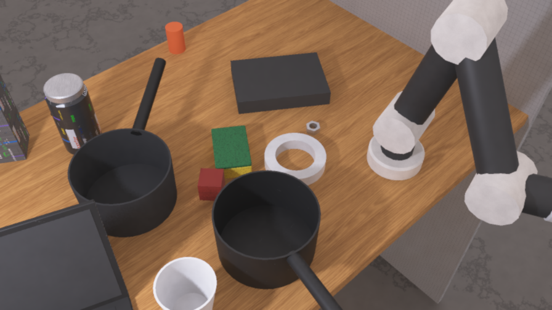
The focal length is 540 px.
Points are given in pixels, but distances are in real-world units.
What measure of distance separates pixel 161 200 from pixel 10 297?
26.3 cm

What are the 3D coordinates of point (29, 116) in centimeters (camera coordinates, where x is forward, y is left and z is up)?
(110.8, 50.6, 7.9)

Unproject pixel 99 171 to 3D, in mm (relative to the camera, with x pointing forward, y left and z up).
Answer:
(990, 324, -31)

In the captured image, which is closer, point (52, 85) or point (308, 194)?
point (308, 194)

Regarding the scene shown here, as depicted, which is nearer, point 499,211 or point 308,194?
point 499,211

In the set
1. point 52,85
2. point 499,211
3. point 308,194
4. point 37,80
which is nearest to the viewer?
point 499,211

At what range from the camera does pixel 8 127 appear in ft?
3.156

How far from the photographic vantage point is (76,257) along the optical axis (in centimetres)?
75.8

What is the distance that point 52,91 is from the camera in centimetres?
93.2

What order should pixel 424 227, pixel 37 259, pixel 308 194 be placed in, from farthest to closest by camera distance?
pixel 424 227
pixel 308 194
pixel 37 259

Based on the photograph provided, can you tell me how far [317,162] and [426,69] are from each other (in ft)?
0.898

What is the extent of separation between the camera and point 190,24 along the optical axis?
108.77 inches

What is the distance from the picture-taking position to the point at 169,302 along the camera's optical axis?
81.6 cm

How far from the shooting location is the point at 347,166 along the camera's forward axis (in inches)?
40.38

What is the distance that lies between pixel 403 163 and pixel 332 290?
0.907ft

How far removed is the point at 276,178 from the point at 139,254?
26.1cm

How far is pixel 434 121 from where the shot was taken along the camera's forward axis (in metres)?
1.109

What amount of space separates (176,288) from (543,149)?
74.09 inches

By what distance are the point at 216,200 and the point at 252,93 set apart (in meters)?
0.330

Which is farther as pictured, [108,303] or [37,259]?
[108,303]

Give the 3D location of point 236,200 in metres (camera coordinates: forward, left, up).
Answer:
(0.919, 0.068, -0.078)

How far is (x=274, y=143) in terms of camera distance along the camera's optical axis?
1.032m

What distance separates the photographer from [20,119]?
3.383 feet
